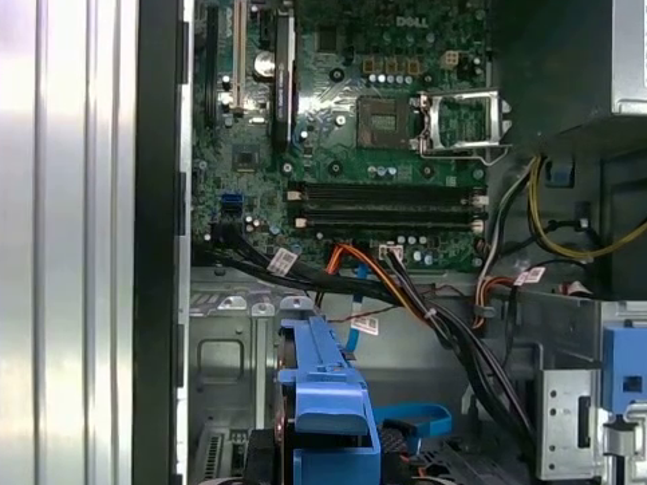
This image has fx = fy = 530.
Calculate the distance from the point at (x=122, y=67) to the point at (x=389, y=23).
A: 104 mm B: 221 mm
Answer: B
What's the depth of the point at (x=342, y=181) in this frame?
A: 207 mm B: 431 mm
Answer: B
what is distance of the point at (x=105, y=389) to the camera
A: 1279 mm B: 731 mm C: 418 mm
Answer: C
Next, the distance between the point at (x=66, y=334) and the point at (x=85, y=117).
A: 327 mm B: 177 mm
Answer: B
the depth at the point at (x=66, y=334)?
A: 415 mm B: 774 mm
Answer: A
